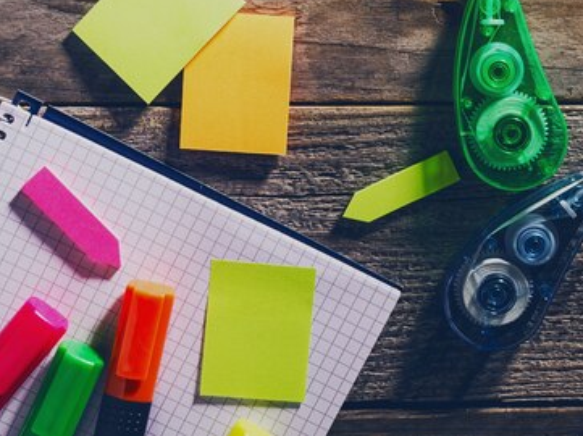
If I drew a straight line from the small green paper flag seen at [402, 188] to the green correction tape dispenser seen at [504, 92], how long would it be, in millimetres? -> 52 millimetres
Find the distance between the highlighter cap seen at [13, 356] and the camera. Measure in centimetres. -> 54.3 centimetres
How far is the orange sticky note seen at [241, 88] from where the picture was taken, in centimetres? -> 55.0 centimetres
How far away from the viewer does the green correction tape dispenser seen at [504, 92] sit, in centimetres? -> 54.9 centimetres
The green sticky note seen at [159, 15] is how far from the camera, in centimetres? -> 54.7 centimetres
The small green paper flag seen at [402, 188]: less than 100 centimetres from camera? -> yes
